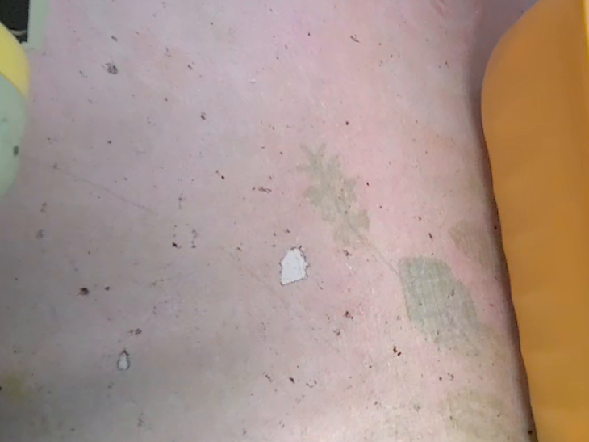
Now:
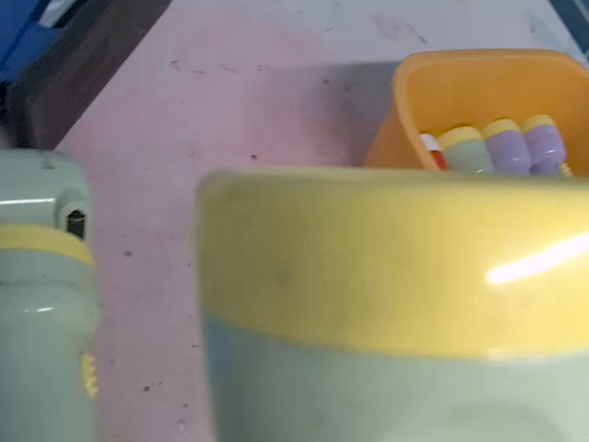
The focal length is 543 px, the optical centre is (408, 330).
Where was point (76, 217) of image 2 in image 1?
out of view
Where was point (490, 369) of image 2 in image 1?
moved
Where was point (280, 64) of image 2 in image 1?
out of view
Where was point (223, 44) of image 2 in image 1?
out of view
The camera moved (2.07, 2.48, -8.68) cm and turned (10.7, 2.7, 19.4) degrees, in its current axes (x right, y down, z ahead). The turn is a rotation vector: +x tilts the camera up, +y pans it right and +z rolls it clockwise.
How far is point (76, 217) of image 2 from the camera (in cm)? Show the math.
Match in image 1: out of view, so can't triangulate
Estimated depth ≈ 21.0 cm
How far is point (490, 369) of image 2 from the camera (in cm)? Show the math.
Match in image 1: it moved, so can't triangulate
Estimated depth ≈ 4.8 cm
